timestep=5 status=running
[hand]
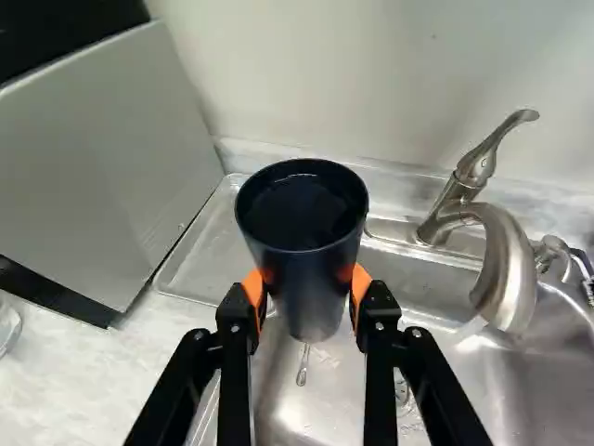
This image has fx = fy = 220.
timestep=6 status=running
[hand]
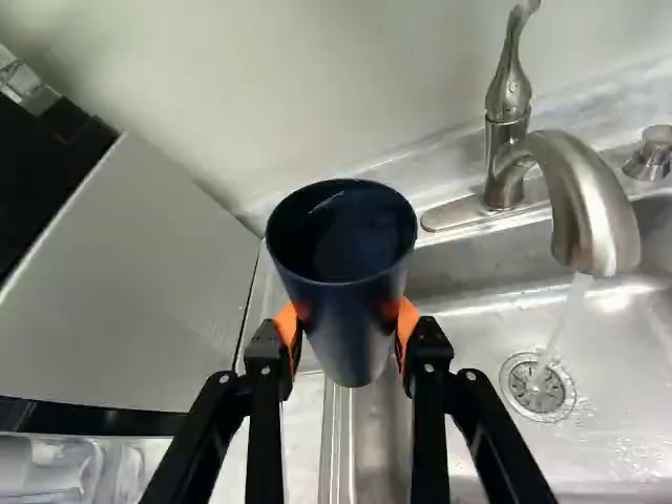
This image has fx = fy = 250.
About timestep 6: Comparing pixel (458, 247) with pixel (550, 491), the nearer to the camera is pixel (550, 491).
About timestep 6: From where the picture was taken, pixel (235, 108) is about 0.399 m away.
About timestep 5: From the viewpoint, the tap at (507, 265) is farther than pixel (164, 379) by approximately 0.102 m.
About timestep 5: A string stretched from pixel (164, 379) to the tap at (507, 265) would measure 0.269 m.
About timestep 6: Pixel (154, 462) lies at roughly 0.424 m from the camera.
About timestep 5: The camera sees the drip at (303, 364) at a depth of 0.511 m.
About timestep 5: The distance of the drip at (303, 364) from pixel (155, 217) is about 0.434 m.
